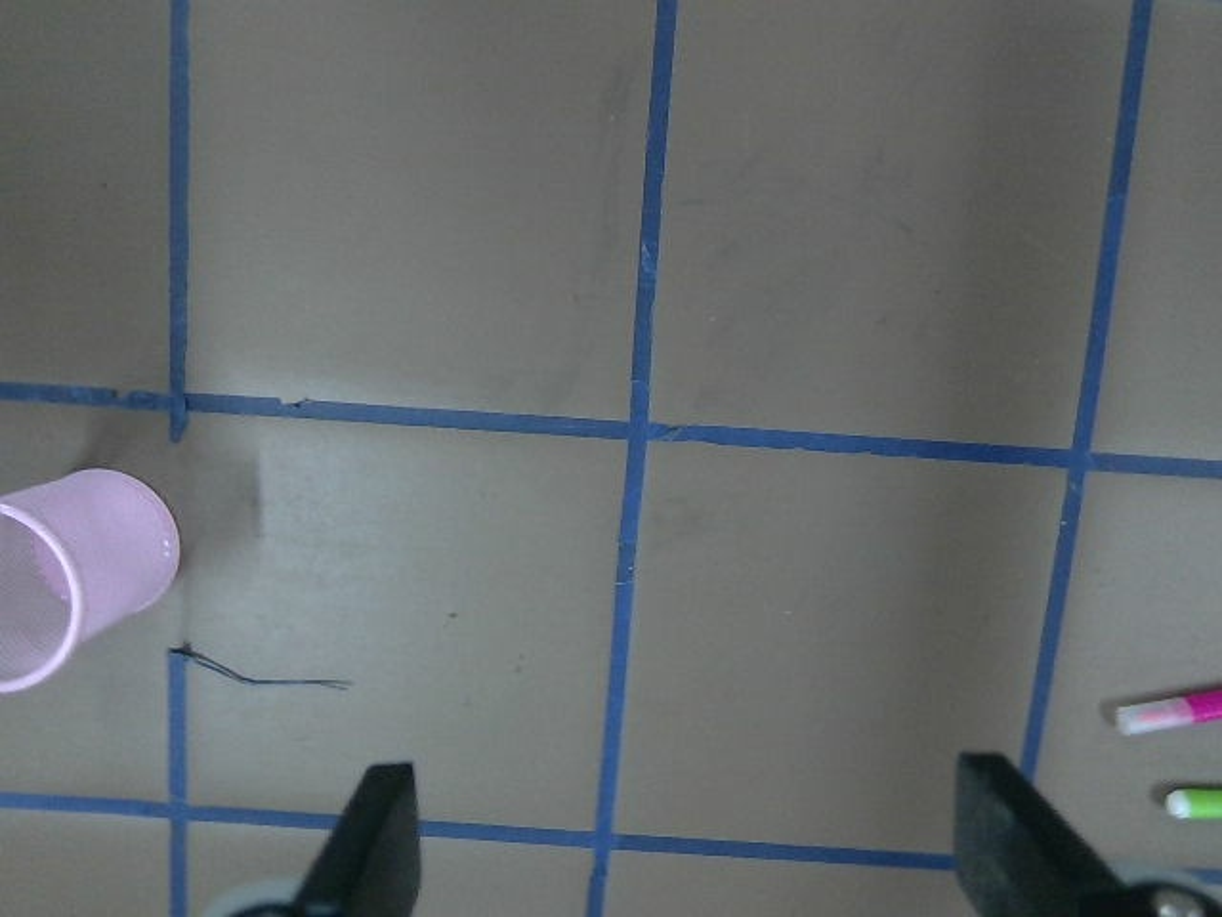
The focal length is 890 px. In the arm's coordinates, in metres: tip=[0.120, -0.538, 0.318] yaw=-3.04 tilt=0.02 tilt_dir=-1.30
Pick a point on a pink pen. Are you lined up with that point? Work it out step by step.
Pink pen: at (1138, 721)
Going straight down, the gripper lands at: (640, 507)
Offset right in the image ≈ 0.277 m
Offset up in the image ≈ -0.126 m
Image right, in the arm's axes = (cos(yaw), sin(yaw)) = (cos(-3.04), sin(-3.04)) = (-0.995, -0.101)
Image up, in the arm's axes = (-sin(yaw), cos(yaw)) = (0.101, -0.995)
Move = offset right × image right + offset up × image up = 0.277 × (-0.995, -0.101) + (-0.126) × (0.101, -0.995) = (-0.288, 0.097) m
Target = tip + move = (0.120, -0.538) + (-0.288, 0.097) = (-0.168, -0.441) m
Length of the move = √((-0.288)² + 0.097²) = 0.304 m
Lined up (within 0.02 m)? 0.304 ≥ 0.02, so no
